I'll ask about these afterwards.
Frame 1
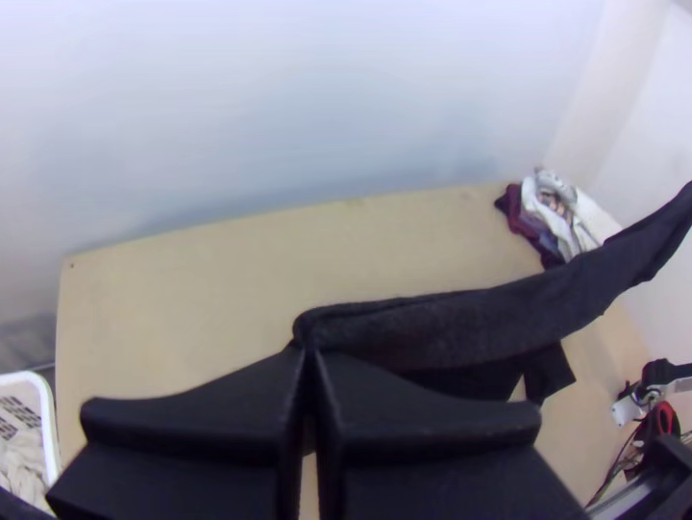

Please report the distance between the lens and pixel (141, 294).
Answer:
Approximately 0.451 m.
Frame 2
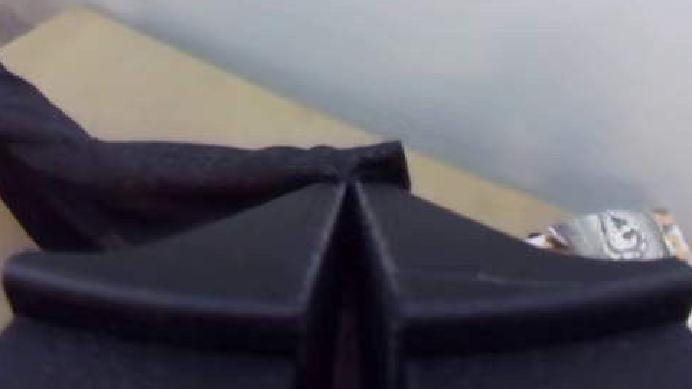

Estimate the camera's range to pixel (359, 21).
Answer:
Approximately 0.679 m.
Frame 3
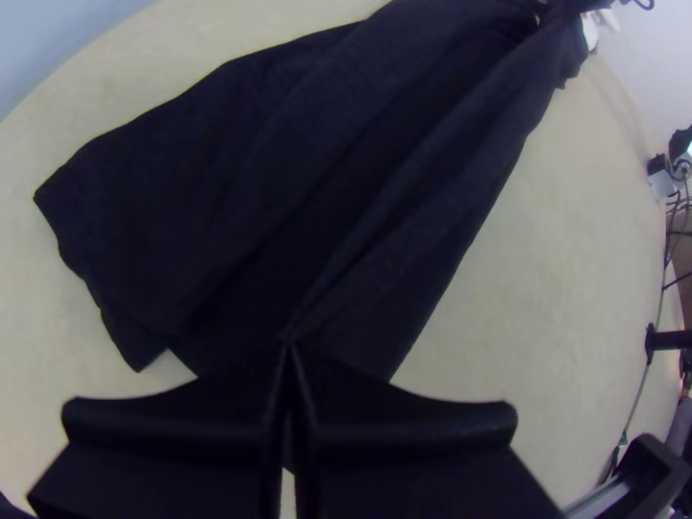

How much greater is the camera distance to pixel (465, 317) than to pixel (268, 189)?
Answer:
Approximately 0.037 m.
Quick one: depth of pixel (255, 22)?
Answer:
Approximately 0.230 m.
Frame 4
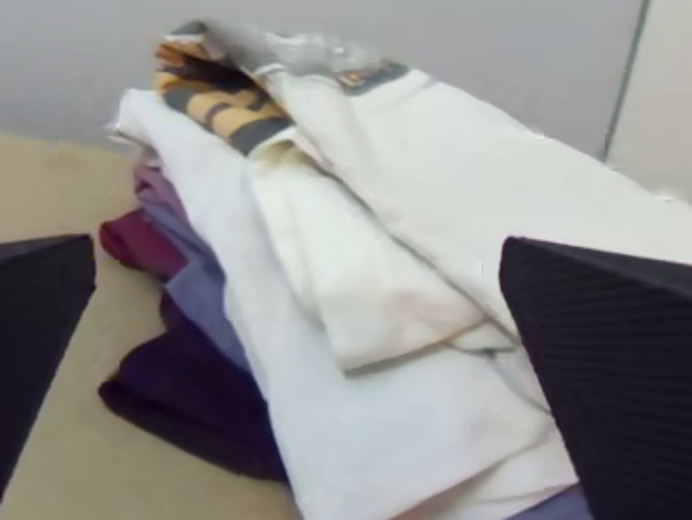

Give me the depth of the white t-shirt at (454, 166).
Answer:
Approximately 0.275 m.
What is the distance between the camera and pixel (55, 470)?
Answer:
Approximately 0.233 m.
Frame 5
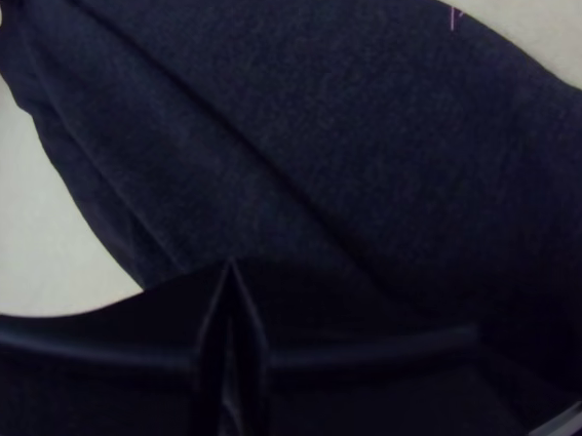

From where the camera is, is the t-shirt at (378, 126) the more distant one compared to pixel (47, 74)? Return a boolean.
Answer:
False
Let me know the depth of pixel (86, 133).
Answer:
Approximately 0.157 m.
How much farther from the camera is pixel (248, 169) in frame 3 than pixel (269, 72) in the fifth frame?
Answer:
0.072 m.
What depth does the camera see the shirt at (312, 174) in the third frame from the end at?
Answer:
Approximately 0.205 m.
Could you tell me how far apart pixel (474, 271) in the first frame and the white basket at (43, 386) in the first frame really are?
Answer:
Approximately 0.781 m.
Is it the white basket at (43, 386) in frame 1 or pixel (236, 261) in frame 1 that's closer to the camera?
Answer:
The white basket at (43, 386) in frame 1.
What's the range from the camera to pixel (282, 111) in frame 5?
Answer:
Approximately 0.117 m.
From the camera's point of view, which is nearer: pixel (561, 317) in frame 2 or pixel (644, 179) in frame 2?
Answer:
Pixel (561, 317) in frame 2.
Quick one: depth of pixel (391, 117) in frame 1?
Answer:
Approximately 0.620 m.
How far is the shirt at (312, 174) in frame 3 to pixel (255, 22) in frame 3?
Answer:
Approximately 0.166 m.
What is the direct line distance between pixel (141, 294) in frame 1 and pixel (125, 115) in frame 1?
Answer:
Approximately 0.284 m.
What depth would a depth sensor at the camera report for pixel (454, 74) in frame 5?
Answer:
Approximately 0.094 m.
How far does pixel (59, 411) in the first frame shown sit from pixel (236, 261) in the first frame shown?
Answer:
Approximately 0.382 m.
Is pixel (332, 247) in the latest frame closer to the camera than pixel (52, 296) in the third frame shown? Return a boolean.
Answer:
True
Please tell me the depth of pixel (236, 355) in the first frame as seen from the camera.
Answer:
Approximately 0.428 m.
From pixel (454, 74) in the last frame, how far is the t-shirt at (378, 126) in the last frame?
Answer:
Approximately 0.030 m.
